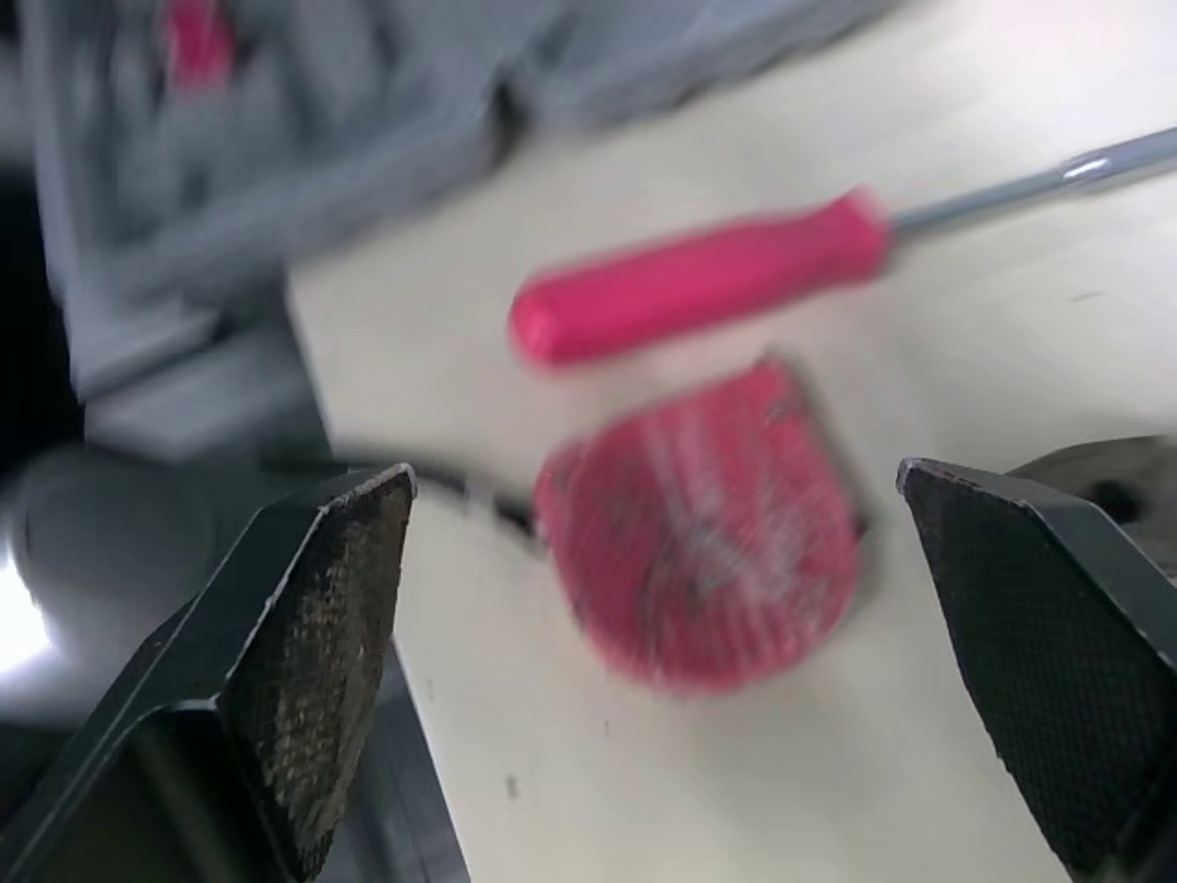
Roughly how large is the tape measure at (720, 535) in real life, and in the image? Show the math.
True span ≈ 5.5 cm
Opposite edges: (566, 600), (843, 484)
Apparent span = √((843 − 566)² + (600 − 484)²) = 300 px
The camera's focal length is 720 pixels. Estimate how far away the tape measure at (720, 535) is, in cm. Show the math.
Distance = focal length × true span / apparent span = 720 × 5.5 / 300 = 13.2 cm
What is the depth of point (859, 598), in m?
0.138
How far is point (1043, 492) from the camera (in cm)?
7.7
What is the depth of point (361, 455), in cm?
16.2
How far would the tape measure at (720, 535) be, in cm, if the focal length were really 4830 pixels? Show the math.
Distance = focal length × true span / apparent span = 4830 × 5.5 / 300 = 88.5 cm
